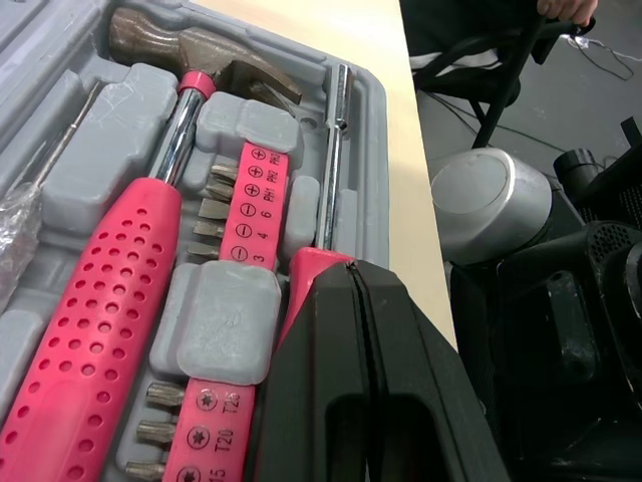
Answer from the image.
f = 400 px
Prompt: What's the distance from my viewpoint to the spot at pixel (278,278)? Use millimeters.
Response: Depth: 122 mm.

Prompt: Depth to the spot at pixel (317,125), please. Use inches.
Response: Looks like 6 in.

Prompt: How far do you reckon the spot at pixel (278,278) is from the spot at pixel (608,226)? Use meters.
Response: ~0.19 m

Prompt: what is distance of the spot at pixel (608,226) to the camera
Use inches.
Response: 8 in, roughly.

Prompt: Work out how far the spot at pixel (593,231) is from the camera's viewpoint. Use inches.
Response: Close to 8 in.

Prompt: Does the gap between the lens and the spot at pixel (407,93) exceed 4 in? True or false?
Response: True

